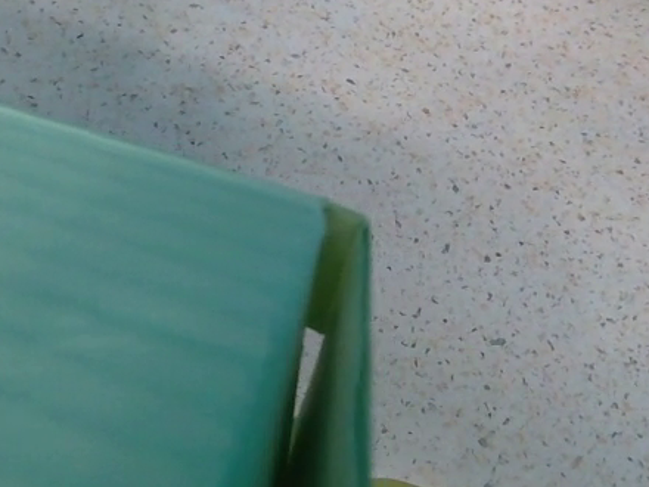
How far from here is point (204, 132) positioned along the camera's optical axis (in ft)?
0.835

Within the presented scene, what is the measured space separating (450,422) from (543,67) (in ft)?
0.663

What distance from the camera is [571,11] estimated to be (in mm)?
349

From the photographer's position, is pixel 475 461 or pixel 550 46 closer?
pixel 475 461

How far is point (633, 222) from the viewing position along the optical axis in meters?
0.301

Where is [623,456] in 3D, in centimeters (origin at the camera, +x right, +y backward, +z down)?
(12.9, -24.9, 9.3)

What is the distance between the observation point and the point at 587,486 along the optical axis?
0.786 feet

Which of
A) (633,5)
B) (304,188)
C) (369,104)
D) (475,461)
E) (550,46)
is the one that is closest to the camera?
(475,461)

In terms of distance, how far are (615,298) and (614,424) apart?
0.197 feet

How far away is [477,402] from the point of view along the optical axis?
0.789 feet

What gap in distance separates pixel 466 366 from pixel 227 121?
0.149 metres

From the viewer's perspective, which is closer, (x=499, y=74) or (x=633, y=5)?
(x=499, y=74)

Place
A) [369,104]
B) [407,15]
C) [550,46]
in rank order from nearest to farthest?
[369,104], [407,15], [550,46]

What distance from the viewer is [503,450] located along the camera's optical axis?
0.772 feet

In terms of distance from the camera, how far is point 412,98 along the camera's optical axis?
0.293 m

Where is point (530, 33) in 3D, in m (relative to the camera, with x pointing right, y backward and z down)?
(0.112, -0.332, -0.115)

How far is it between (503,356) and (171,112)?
179 millimetres

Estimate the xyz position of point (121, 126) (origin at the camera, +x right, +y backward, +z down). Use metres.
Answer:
(-0.086, -0.245, -0.050)

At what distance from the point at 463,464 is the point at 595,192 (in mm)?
157

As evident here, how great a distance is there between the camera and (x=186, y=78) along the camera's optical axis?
26.2cm

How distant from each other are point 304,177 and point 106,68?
0.099 meters

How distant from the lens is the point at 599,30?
0.349 meters

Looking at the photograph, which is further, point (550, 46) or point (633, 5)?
point (633, 5)
